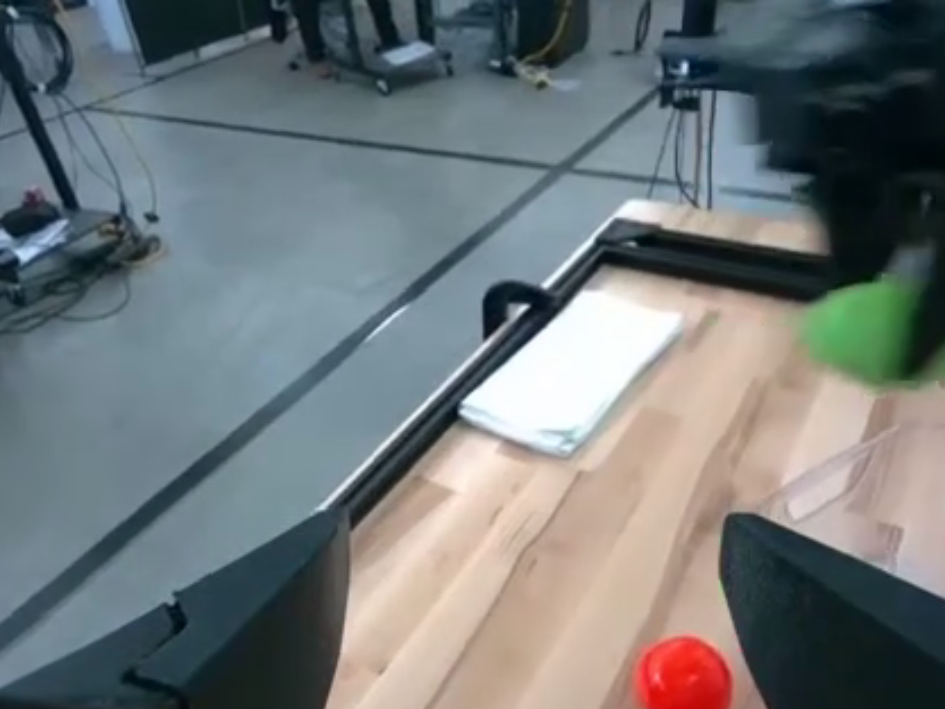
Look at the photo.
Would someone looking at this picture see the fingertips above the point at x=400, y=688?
Yes.
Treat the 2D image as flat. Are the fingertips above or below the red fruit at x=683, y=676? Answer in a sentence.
The fingertips appear above the red fruit at x=683, y=676 in the 2D image.
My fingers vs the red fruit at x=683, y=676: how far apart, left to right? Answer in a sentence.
To be in line with the red fruit at x=683, y=676, the fingertips should slide 0.102 m to the right.
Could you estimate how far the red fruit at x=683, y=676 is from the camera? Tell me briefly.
The depth of the red fruit at x=683, y=676 is 0.389 m.
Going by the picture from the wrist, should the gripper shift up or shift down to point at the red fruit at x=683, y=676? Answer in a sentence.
As shown by the wrist cam, the gripper reaches the red fruit at x=683, y=676 in aim by moving down.
